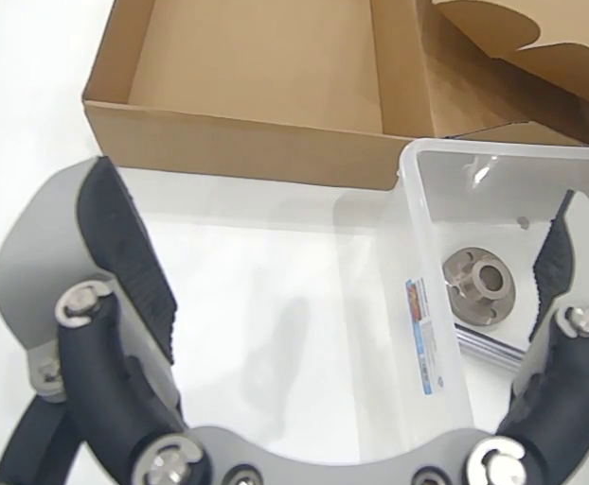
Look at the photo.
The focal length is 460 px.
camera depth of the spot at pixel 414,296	253 mm
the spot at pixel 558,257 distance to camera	98 mm
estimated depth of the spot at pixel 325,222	337 mm
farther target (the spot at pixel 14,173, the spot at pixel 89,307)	The spot at pixel 14,173
